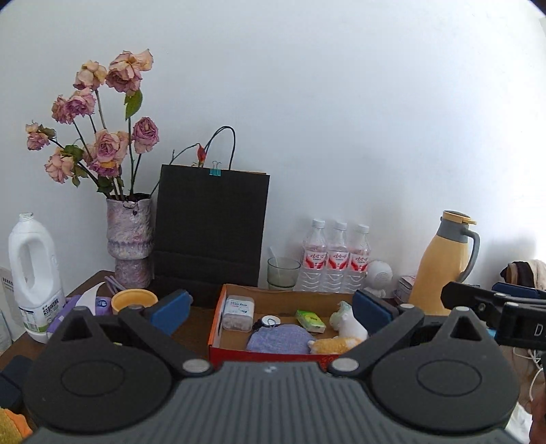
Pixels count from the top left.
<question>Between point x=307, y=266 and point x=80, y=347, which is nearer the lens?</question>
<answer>point x=80, y=347</answer>
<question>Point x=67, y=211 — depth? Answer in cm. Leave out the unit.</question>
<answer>63</answer>
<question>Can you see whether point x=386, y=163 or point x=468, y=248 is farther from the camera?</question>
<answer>point x=386, y=163</answer>
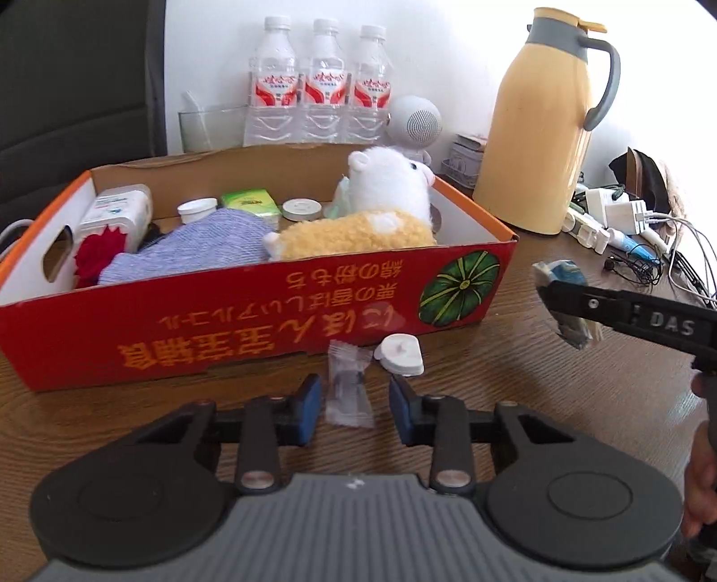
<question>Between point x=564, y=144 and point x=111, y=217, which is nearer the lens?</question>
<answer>point x=111, y=217</answer>
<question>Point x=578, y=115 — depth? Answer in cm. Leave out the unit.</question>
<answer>29</answer>
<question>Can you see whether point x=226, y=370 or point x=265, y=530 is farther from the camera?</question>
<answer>point x=226, y=370</answer>
